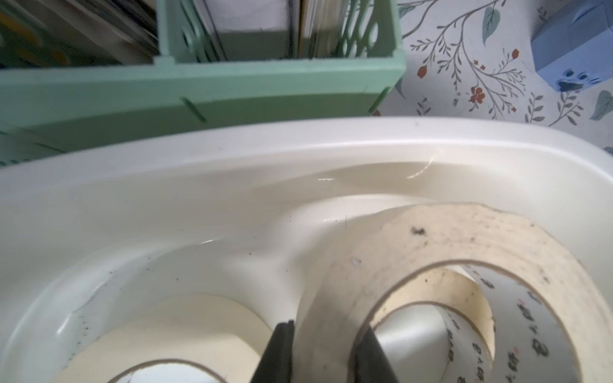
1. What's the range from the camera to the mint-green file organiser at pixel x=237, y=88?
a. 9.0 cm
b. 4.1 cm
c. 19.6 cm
a. 9.0 cm
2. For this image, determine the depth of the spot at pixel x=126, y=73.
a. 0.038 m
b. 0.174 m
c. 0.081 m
c. 0.081 m
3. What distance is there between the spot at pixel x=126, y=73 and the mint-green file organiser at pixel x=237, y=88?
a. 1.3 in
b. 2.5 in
a. 1.3 in
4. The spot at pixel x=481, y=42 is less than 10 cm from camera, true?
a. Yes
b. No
b. No
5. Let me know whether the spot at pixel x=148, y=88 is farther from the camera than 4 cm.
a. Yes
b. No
a. Yes
